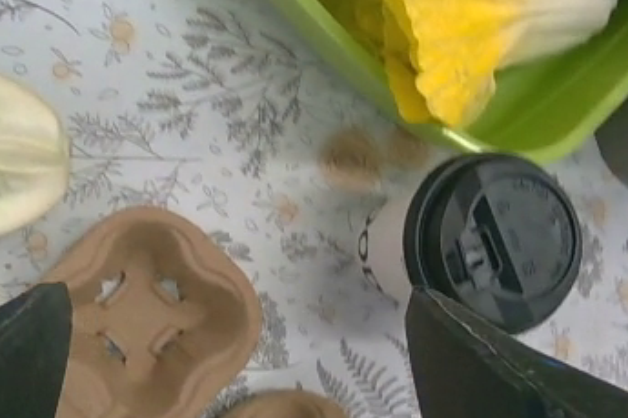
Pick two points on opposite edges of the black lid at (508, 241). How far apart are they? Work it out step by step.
Real size ≈ 8.6 cm
Endpoints: (417, 195), (576, 276)
Size in pixels = √((576 − 417)² + (276 − 195)²) = 178 px
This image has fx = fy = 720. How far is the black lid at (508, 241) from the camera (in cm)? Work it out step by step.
Distance from the camera = focal length × real size / size in pixels = 720 × 8.6 / 178 = 34.8 cm
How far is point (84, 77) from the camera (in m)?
0.409
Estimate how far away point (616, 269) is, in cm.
47.8
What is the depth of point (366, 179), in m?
0.442
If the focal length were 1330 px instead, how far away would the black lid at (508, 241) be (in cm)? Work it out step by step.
Distance from the camera = focal length × real size / size in pixels = 1330 × 8.6 / 178 = 64.3 cm
